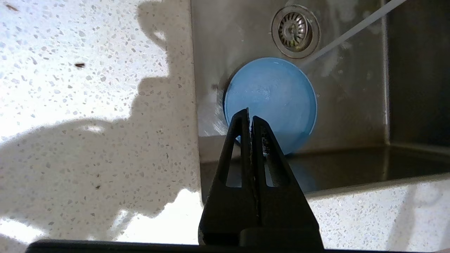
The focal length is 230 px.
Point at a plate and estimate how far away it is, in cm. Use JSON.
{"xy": [270, 102], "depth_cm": 47.1}
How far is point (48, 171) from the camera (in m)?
0.202
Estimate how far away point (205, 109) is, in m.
0.459
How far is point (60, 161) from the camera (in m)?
0.204
